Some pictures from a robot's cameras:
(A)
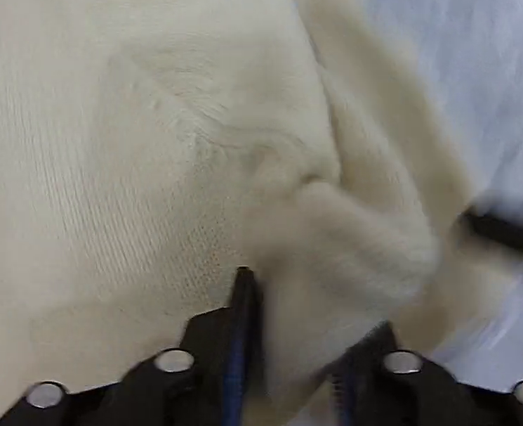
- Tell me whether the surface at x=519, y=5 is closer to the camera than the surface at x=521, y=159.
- no
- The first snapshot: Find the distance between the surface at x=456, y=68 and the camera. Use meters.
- approx. 0.31 m
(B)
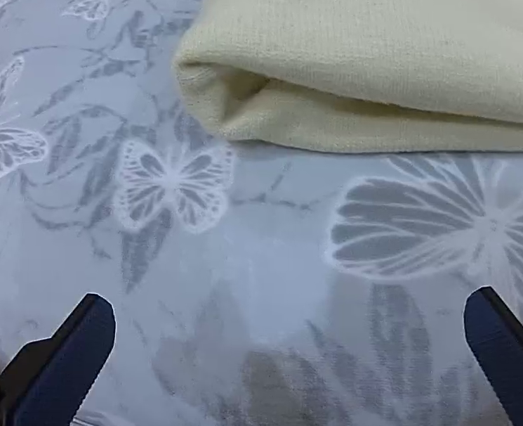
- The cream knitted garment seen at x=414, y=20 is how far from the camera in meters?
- approx. 0.16 m
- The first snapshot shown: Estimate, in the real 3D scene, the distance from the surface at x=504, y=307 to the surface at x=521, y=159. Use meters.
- approx. 0.12 m
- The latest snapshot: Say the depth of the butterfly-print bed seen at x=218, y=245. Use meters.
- approx. 0.20 m
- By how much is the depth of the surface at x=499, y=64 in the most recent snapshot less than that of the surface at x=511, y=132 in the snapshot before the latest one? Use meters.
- 0.15 m
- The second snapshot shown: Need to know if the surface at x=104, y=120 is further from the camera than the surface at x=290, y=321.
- yes
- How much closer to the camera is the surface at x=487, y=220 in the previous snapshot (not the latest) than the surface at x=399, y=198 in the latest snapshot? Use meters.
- 0.06 m
